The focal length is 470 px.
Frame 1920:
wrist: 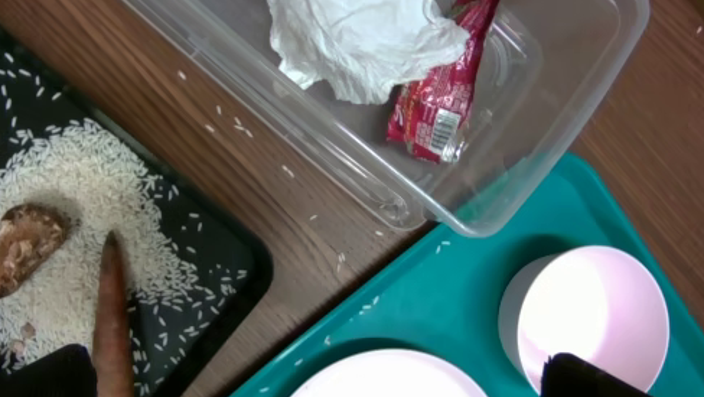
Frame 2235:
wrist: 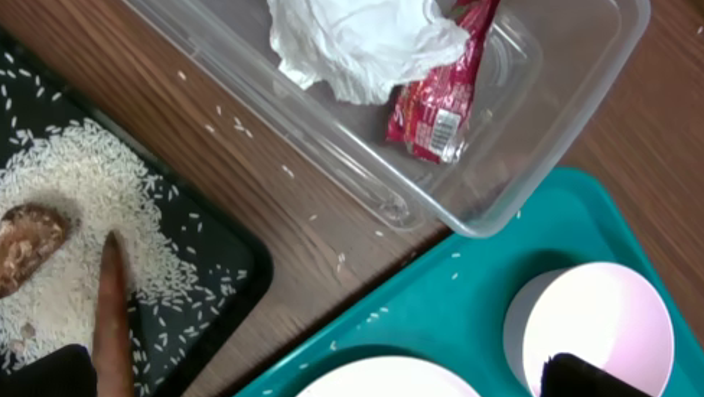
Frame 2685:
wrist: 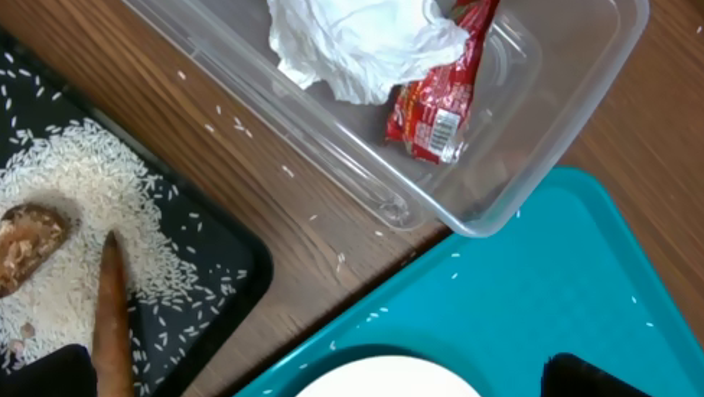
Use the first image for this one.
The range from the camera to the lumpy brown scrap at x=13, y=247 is 26.6 centimetres.
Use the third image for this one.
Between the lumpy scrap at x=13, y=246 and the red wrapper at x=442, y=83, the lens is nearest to the lumpy scrap.
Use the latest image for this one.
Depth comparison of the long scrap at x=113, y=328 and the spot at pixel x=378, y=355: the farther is the spot at pixel x=378, y=355.
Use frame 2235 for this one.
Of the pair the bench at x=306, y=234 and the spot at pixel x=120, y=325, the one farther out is the bench at x=306, y=234.
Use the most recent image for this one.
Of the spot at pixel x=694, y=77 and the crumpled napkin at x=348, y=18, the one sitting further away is the spot at pixel x=694, y=77.
